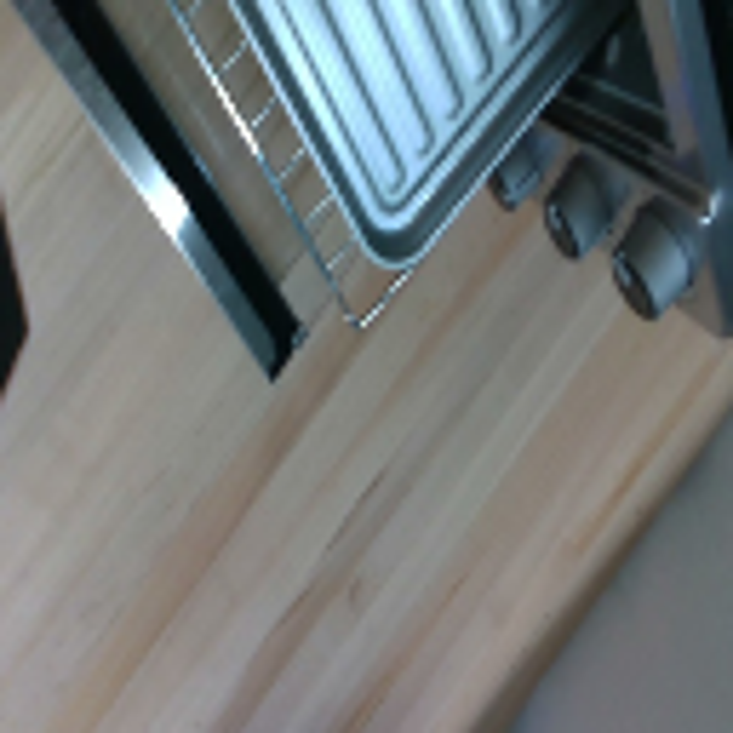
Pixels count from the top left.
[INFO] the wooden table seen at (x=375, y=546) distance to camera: 57.8 cm
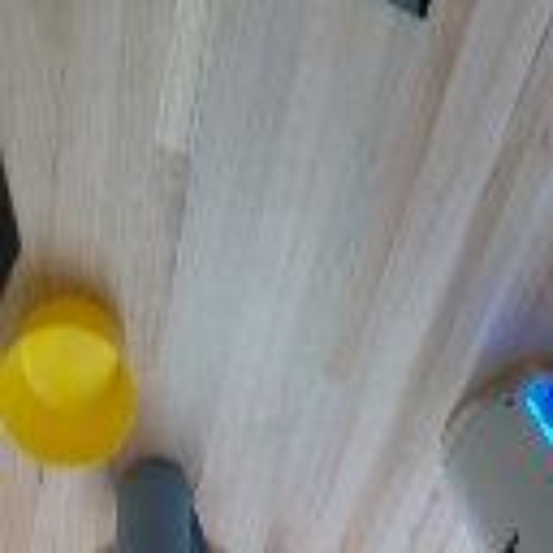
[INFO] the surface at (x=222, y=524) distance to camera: 62.9 cm
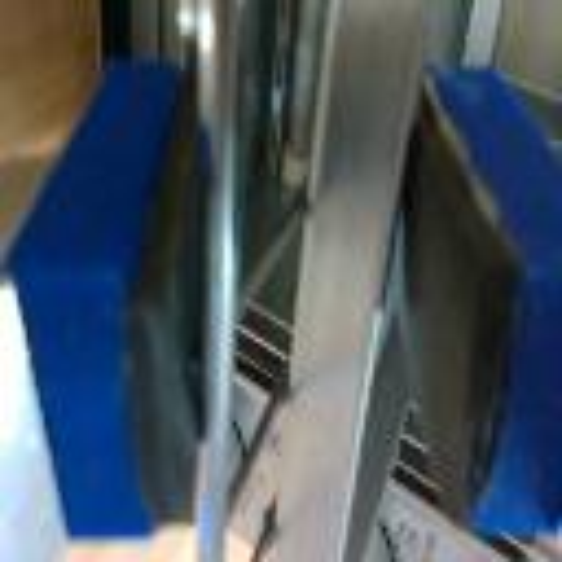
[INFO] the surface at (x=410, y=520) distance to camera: 20.8 cm
